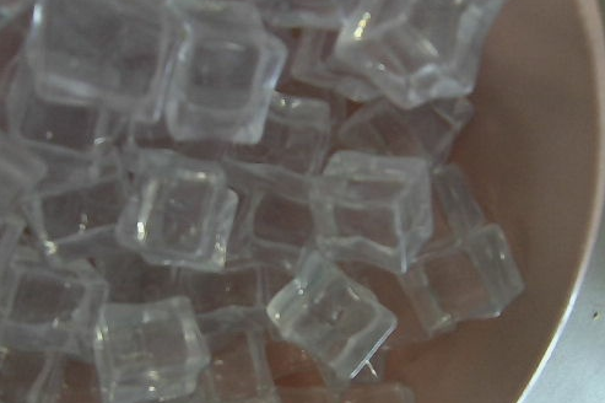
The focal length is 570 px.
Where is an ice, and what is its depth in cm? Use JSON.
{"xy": [412, 35], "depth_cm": 11.3}
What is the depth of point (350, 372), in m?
0.150
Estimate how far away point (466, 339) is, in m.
0.171
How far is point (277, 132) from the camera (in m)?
0.138
